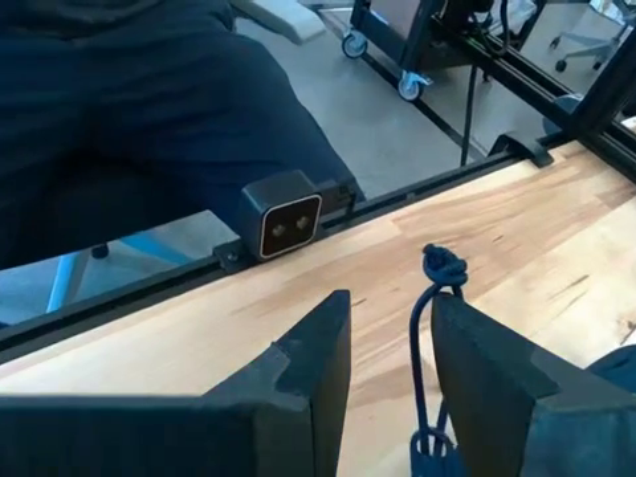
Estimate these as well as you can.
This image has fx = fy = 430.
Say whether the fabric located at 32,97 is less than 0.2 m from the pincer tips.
No.
